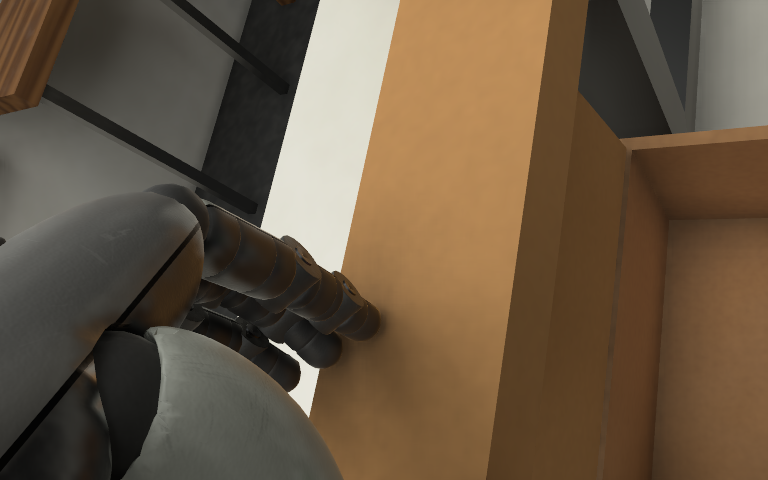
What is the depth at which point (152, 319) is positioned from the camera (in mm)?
84

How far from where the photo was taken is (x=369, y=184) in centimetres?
20.5

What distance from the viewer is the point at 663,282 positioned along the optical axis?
0.453 m

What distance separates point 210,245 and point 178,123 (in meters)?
2.001

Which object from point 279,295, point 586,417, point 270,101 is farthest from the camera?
point 270,101

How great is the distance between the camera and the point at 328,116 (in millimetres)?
718

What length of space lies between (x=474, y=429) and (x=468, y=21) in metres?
0.122

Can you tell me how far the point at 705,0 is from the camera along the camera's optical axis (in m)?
0.524

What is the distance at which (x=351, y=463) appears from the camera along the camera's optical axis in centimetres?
17.1

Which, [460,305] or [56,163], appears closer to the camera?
[460,305]

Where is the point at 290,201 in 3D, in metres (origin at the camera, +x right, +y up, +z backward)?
(-0.100, 0.041, -0.703)

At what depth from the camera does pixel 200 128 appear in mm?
2068

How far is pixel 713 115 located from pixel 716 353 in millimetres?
181

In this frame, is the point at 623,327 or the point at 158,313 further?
the point at 623,327

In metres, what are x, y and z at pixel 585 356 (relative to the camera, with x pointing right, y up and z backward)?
(0.101, -0.058, -0.327)

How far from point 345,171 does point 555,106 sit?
50.2 cm

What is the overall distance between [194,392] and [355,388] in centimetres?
10.9

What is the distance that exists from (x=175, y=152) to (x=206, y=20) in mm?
445

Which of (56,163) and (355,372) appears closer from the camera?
(355,372)

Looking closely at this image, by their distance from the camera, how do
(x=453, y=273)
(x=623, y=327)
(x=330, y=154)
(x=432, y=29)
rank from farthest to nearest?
1. (x=330, y=154)
2. (x=623, y=327)
3. (x=432, y=29)
4. (x=453, y=273)

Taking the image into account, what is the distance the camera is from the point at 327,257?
646mm

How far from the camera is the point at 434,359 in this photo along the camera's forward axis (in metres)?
0.166

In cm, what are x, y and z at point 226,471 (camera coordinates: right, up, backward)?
(-1.8, -2.6, -7.3)
